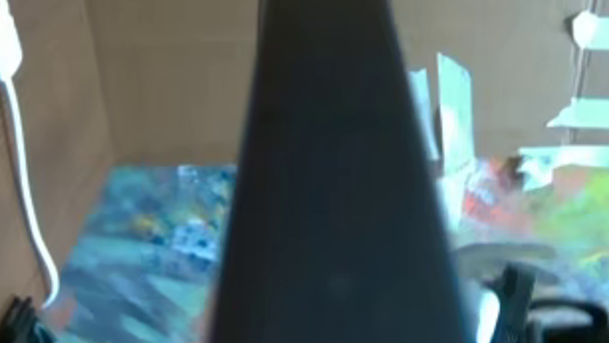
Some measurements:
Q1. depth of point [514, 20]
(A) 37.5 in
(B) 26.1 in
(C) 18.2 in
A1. (A) 37.5 in

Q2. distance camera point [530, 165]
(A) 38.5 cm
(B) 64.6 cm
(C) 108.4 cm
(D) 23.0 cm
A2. (C) 108.4 cm

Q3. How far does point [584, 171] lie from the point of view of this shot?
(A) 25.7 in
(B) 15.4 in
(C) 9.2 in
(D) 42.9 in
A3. (D) 42.9 in

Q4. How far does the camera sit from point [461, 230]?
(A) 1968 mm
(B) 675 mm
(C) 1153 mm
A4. (C) 1153 mm

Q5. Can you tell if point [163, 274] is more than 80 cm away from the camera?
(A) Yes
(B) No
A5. (A) Yes

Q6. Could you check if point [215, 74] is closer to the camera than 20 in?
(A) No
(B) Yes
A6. (A) No

